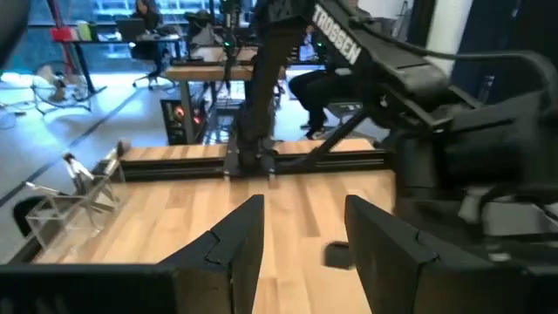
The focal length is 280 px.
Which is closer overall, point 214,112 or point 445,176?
point 445,176

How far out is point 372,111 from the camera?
0.279m

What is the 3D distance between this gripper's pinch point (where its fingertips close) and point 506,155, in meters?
0.171

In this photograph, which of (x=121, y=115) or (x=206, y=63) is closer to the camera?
(x=206, y=63)

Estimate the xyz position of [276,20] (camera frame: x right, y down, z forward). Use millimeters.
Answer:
(-6, -200, 403)

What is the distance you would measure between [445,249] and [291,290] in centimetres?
39.6

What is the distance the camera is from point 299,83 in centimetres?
216.0

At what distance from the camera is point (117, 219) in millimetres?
557

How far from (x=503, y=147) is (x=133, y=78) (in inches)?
182.24

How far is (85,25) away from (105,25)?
0.210 m

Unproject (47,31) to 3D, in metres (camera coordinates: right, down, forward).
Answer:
(-3.046, -1.669, 3.647)

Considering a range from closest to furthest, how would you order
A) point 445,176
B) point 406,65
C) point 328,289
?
point 445,176 → point 406,65 → point 328,289

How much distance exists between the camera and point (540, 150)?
0.610 feet

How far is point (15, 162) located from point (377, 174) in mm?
3030

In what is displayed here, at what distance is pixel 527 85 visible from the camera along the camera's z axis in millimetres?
1968

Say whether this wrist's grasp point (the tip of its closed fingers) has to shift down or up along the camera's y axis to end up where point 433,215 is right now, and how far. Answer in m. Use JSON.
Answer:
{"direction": "down", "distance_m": 0.027}

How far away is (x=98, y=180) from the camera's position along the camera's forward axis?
560 mm

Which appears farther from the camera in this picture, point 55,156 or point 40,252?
point 55,156

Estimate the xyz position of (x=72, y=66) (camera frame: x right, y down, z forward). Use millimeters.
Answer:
(-2732, -1220, 3666)

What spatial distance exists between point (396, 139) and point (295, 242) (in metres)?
0.293

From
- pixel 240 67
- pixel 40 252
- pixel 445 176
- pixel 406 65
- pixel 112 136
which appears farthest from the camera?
pixel 112 136

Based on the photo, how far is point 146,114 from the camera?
341.5 cm

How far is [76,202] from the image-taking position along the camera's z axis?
1.635 ft

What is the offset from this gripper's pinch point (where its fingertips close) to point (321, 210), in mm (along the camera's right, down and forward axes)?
(73, 85, 470)

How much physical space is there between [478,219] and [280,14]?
34.6 cm

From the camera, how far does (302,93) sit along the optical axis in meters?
2.154

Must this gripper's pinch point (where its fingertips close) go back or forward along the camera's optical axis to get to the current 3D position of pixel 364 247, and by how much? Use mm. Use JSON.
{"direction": "back", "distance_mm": 22}
